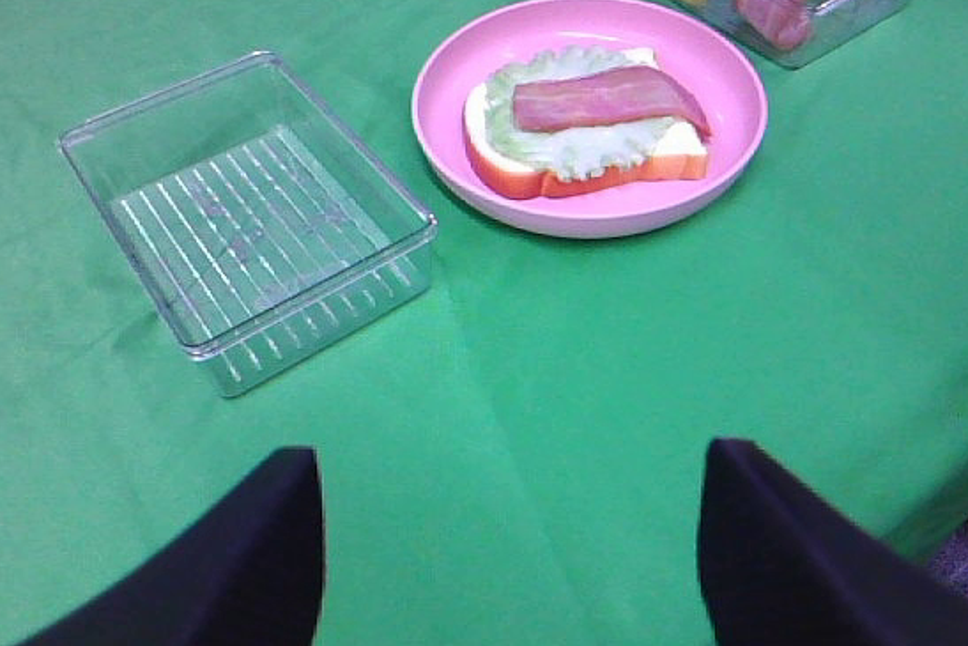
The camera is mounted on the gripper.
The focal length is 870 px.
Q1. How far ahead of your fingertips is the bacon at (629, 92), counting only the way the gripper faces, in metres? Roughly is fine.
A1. That'd be 0.42 m.

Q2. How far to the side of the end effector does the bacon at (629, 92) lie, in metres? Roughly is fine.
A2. 0.08 m to the right to line up with the bacon at (629, 92).

